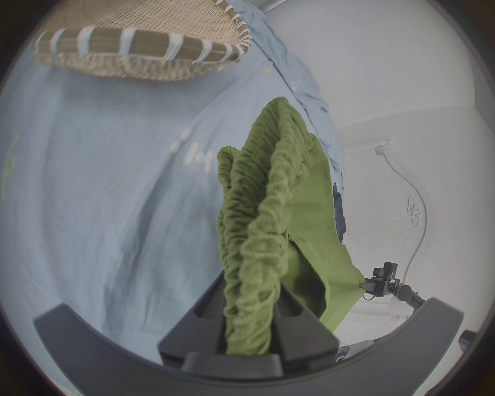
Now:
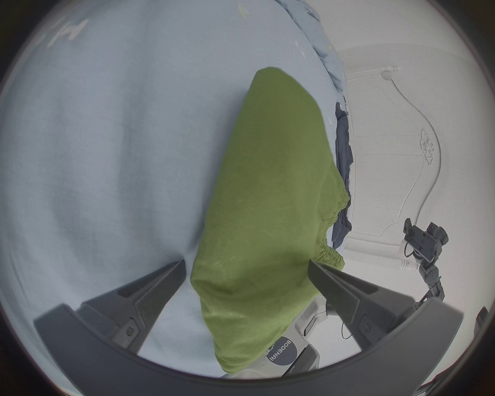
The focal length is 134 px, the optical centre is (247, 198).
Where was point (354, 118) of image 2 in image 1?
[349, 191]
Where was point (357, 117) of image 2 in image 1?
[352, 190]
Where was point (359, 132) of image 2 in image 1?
[352, 204]
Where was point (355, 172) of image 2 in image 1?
[347, 240]
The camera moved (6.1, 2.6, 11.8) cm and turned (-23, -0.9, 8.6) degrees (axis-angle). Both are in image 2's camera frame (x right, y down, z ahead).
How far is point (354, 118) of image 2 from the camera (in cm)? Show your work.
Match in image 1: (349, 191)
Lens distortion: too large to triangulate
Depth ≈ 69.8 cm
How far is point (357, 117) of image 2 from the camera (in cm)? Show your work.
Match in image 1: (352, 190)
Lens distortion: too large to triangulate
Depth ≈ 68.0 cm
